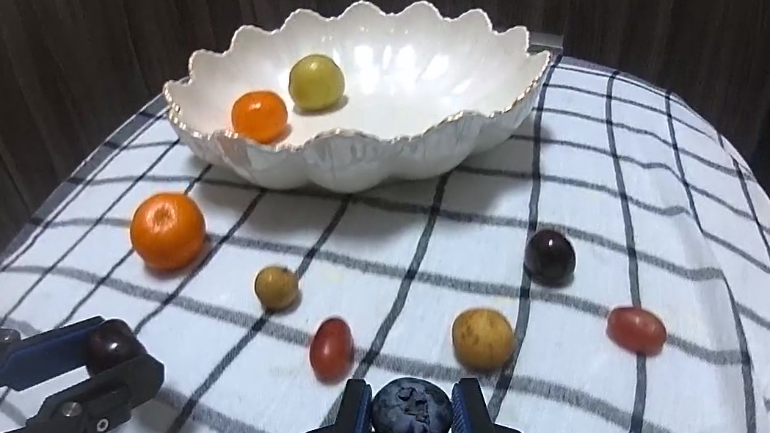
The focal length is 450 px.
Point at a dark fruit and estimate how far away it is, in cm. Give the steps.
Pixel: (549, 259)
Opposite edges: (549, 229), (549, 285)
Apparent span = 285 − 229 = 56 px
True span ≈ 2.8 cm
Distance from the camera = focal length × true span ÷ apparent span = 450 × 2.8 ÷ 56 = 22.5 cm
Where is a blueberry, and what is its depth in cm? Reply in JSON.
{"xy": [410, 408], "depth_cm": 10.9}
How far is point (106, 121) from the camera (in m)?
0.849
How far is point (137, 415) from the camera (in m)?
0.175
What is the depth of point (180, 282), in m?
0.237
